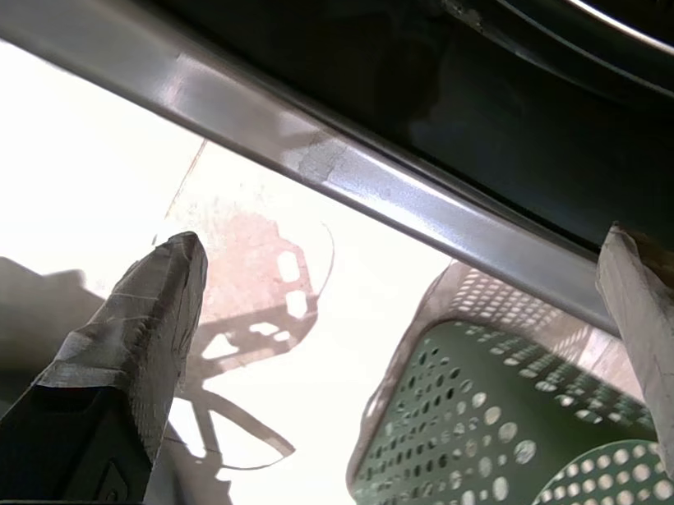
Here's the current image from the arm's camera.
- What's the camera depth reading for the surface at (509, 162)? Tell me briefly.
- About 24.2 centimetres.
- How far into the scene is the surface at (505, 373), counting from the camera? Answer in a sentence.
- I'd estimate 54.2 centimetres.
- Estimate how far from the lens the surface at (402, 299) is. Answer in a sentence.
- I'd say 70.0 centimetres.
